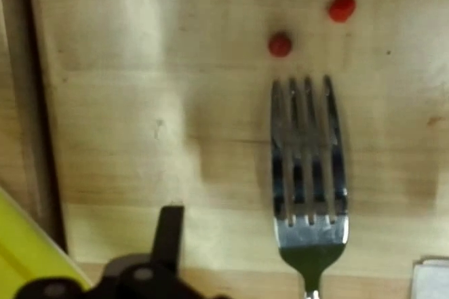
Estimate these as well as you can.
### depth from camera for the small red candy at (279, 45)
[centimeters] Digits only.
16.4

